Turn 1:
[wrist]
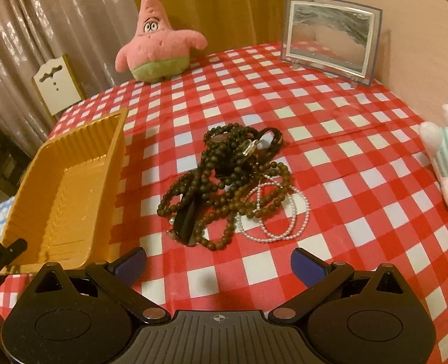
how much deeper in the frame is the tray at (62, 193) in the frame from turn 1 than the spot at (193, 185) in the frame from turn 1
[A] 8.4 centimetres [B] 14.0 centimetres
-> [A]
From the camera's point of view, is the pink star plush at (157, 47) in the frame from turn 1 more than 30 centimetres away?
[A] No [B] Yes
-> [B]
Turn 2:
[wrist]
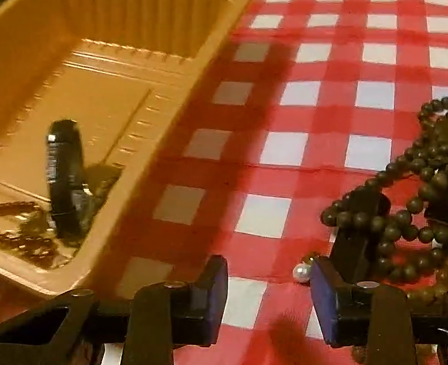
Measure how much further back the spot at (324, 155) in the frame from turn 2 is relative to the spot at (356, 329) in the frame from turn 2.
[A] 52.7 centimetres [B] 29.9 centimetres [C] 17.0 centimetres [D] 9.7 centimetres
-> [C]
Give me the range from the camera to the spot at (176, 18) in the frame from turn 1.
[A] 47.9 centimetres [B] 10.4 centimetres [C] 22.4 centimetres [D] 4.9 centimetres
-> [A]
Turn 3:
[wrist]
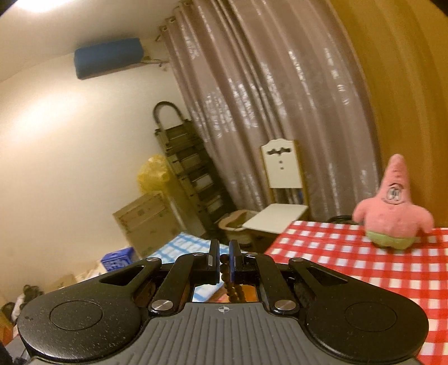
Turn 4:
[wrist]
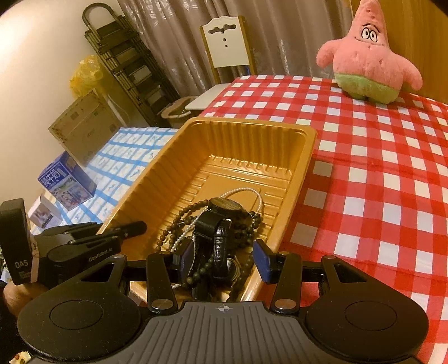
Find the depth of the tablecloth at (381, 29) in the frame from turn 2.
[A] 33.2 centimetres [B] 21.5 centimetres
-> [A]
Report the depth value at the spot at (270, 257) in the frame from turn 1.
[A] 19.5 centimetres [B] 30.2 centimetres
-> [A]
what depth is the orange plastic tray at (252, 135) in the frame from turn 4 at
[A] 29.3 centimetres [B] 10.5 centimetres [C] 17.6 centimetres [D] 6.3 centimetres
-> [A]
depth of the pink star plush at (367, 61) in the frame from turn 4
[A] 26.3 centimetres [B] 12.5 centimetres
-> [A]
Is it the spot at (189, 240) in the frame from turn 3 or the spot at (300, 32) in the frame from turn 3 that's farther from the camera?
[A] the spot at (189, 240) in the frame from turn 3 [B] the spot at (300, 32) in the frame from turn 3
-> [A]
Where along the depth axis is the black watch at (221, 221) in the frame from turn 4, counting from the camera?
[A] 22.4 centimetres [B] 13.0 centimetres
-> [A]
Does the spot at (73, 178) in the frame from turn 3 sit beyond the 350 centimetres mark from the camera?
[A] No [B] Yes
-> [A]
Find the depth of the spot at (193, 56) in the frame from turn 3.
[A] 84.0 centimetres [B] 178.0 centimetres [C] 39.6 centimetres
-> [B]
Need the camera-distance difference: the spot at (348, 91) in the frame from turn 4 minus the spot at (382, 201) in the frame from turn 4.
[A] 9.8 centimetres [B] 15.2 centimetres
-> [B]
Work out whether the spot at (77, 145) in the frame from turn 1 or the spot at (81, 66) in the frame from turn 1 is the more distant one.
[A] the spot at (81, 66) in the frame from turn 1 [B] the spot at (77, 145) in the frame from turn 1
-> [A]
